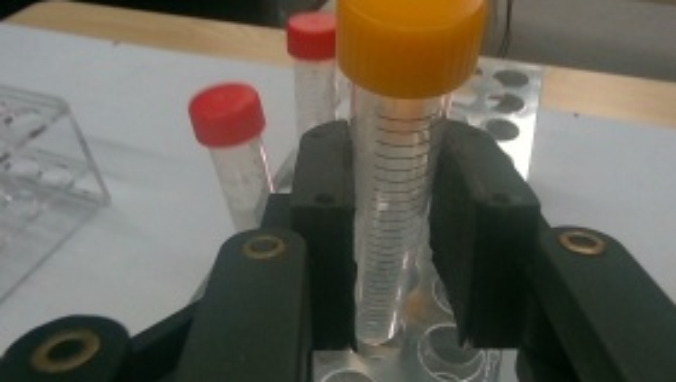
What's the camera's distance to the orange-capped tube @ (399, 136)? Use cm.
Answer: It's roughly 7.2 cm from the lens.
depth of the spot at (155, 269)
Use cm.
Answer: Depth: 28.4 cm.
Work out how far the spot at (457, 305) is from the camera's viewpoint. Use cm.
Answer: 8.7 cm from the camera.
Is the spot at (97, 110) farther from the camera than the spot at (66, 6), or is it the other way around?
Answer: The spot at (66, 6) is deeper.
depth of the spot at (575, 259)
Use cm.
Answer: I'd say 7.0 cm.
